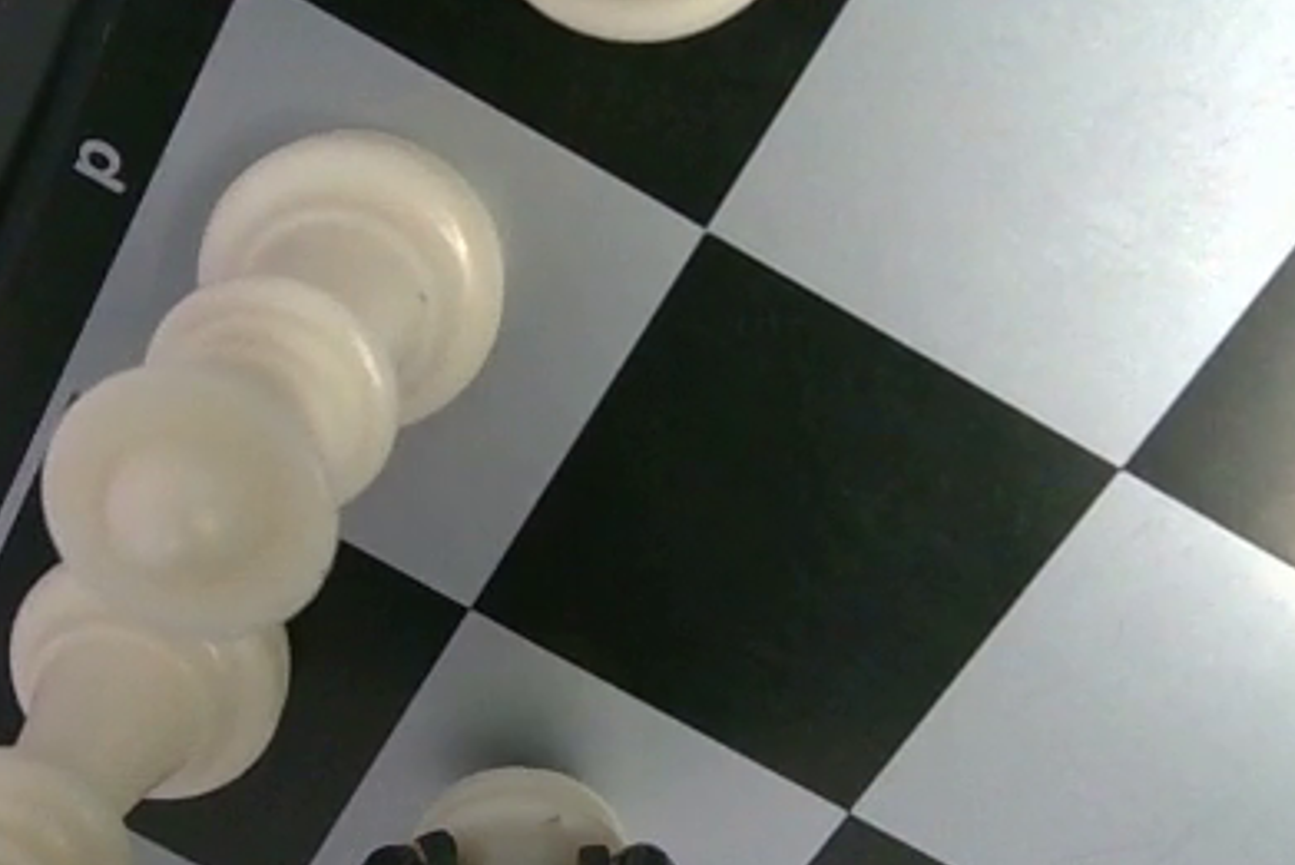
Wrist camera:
> checking depth order, the board @ 1140,492 or the white pawn @ 216,455 nearer the camera?
white pawn
> Check whether the width of the white pawn @ 216,455 is under 0.03 meters.
Yes.
